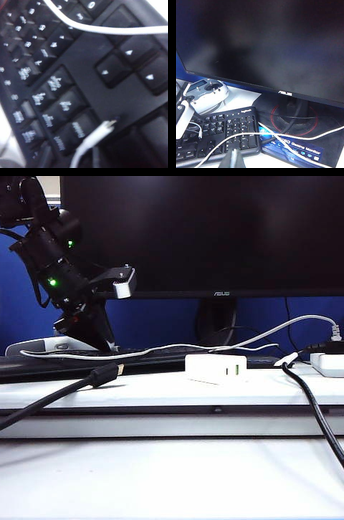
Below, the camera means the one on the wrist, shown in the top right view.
Along the approach vector, what's the offset from the TCP to the keyboard at pixel [221, 134]? [millimeters] Roughly is fine.
239 mm or so.
To grab the keyboard at pixel [221, 134], do I steer left or right?
Left, that's it.
